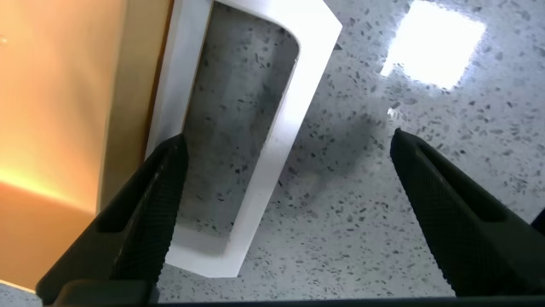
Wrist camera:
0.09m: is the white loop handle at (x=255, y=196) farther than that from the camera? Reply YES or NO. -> YES
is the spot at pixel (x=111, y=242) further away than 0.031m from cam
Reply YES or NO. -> YES
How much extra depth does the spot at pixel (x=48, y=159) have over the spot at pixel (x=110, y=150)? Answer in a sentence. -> That's about 0.057m.
